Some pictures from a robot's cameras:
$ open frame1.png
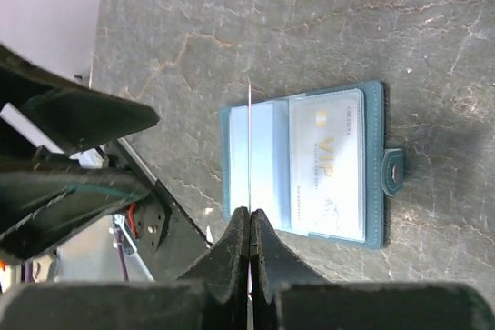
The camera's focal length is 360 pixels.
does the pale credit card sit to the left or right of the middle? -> Right
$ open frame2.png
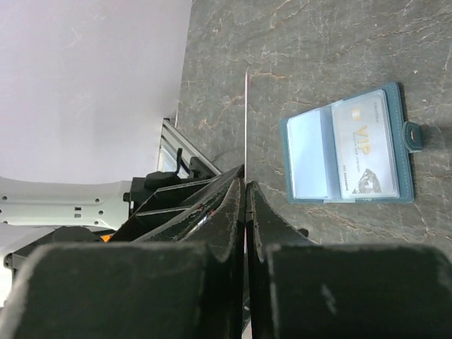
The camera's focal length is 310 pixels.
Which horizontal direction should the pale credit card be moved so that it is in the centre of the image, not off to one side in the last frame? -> Left
